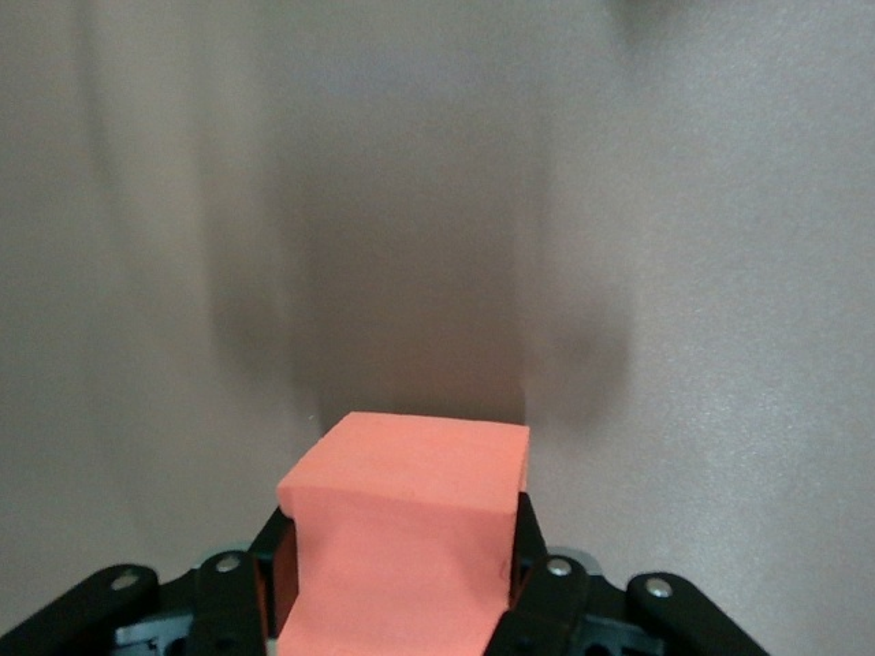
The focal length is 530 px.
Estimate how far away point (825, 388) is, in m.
0.15
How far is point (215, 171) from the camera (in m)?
0.20
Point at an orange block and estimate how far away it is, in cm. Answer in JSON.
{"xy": [412, 540], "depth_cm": 13.0}
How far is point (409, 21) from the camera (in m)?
0.17
